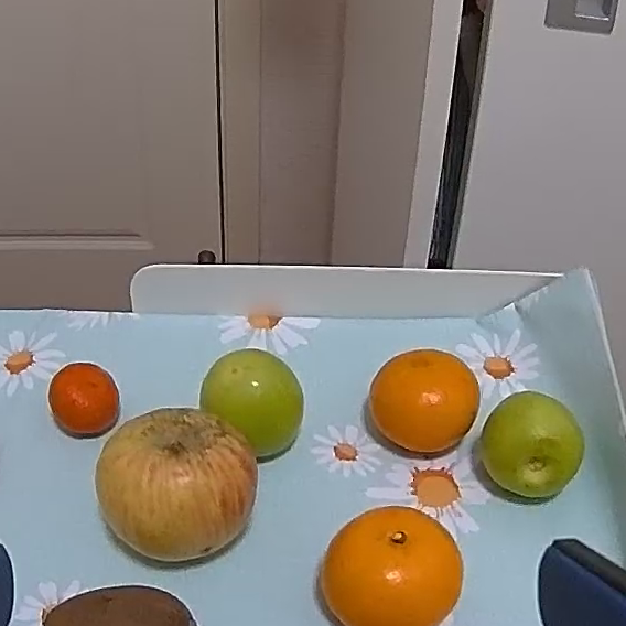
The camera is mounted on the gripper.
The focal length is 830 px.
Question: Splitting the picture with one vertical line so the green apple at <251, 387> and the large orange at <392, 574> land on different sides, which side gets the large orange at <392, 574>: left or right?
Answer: right

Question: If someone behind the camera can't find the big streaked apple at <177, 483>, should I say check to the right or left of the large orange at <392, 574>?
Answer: left

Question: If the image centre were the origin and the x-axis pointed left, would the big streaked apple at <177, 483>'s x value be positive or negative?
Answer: positive

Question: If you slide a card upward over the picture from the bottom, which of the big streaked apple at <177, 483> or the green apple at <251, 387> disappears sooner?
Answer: the big streaked apple

